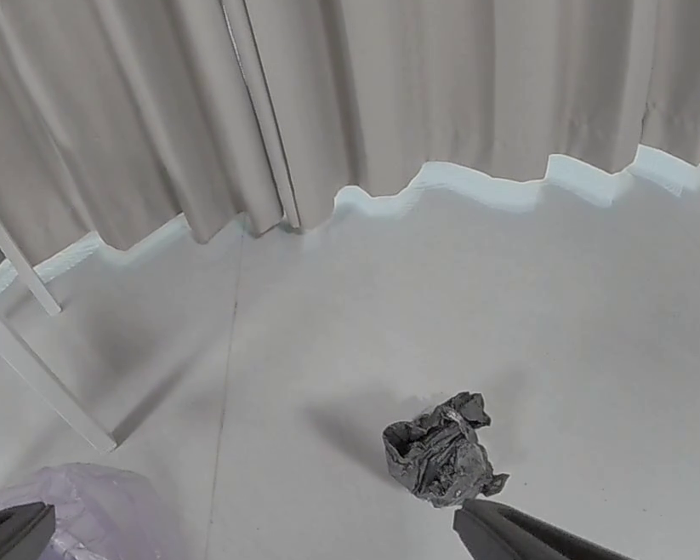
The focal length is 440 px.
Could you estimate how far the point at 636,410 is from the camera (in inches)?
19.48

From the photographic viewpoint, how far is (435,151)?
83.9 centimetres

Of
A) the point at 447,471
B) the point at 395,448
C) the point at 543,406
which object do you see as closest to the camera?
the point at 395,448

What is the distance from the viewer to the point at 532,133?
2.398 feet

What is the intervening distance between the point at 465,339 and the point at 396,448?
1.017 feet

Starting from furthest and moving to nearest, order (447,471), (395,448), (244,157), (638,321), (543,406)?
(244,157) > (638,321) > (543,406) > (447,471) > (395,448)

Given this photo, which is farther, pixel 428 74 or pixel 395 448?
pixel 428 74

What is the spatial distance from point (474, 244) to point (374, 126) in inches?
10.06

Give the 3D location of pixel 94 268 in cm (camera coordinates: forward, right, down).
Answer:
(83.0, -53.7, -2.7)

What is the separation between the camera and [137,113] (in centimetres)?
73.2

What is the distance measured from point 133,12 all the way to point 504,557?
73.7cm

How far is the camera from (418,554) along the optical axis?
16.27 inches

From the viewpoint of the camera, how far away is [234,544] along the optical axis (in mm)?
431

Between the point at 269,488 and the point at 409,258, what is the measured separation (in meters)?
0.425

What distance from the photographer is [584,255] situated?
69.2cm

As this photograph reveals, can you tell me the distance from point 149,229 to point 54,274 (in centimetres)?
25.5

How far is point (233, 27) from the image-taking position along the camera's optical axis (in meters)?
0.558

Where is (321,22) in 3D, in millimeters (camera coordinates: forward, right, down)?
(641, -30, -404)

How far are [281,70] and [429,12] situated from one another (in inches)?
10.39

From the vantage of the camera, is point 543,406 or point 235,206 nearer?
point 543,406

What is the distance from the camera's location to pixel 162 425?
0.549 meters

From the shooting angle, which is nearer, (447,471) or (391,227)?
(447,471)

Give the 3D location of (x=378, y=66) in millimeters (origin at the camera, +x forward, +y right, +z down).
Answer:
(663, 53, -331)
